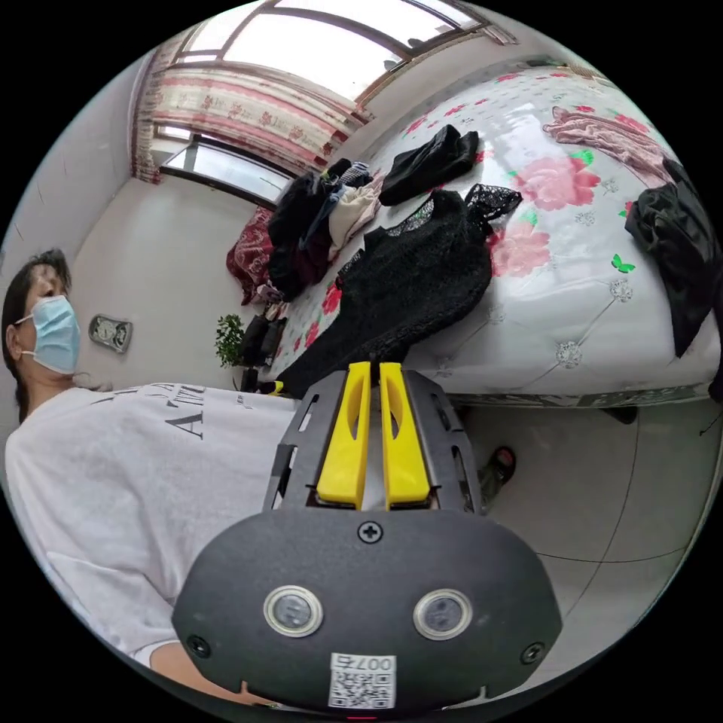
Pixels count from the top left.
From the viewpoint of this photo, the spot at column 498, row 283 is 29.3 centimetres away.
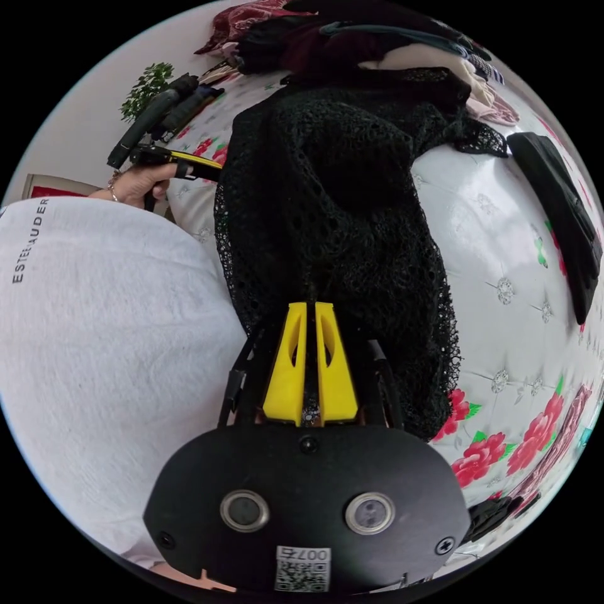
From the viewpoint of this photo, the spot at column 430, row 184 is 15.5 centimetres away.
